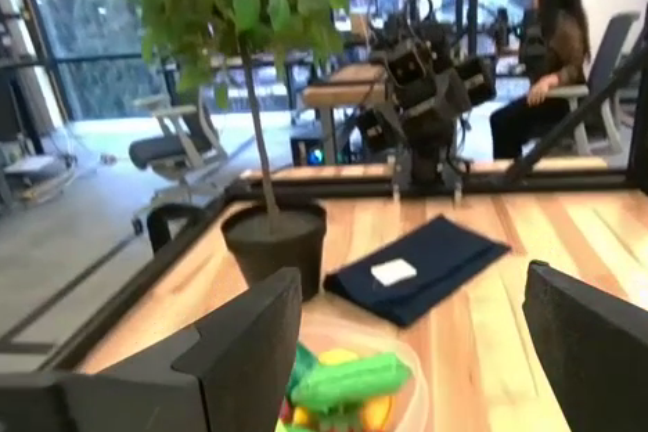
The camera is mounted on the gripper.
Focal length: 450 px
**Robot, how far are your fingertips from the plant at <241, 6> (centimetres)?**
34.1 cm.

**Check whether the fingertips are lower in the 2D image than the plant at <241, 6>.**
Yes.

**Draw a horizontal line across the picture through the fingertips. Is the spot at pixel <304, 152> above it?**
Yes.

